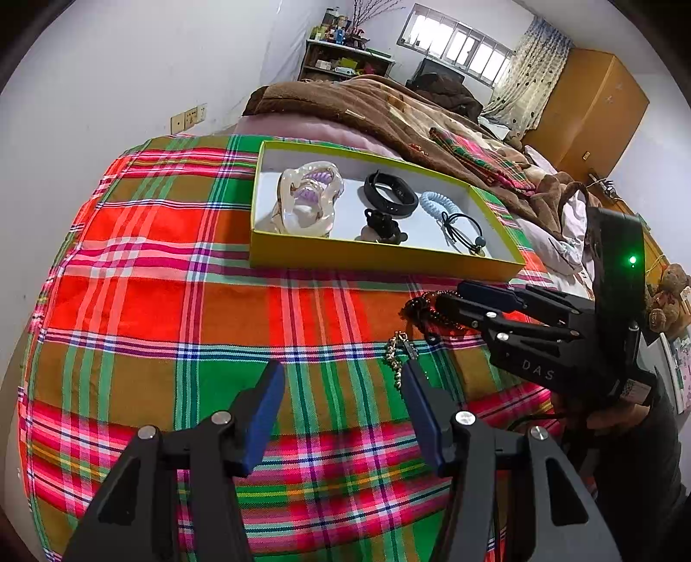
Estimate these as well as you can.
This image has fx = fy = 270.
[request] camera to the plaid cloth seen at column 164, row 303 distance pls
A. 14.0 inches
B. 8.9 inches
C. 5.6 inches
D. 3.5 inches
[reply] C. 5.6 inches
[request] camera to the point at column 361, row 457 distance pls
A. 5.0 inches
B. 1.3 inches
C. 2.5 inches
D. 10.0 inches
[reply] A. 5.0 inches
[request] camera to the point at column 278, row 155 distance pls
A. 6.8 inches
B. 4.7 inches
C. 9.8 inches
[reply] C. 9.8 inches
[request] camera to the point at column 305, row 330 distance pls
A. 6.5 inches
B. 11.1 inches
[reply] A. 6.5 inches
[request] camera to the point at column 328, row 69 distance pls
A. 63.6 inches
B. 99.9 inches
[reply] A. 63.6 inches
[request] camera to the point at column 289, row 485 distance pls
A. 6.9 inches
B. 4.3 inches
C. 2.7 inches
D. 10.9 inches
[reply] B. 4.3 inches
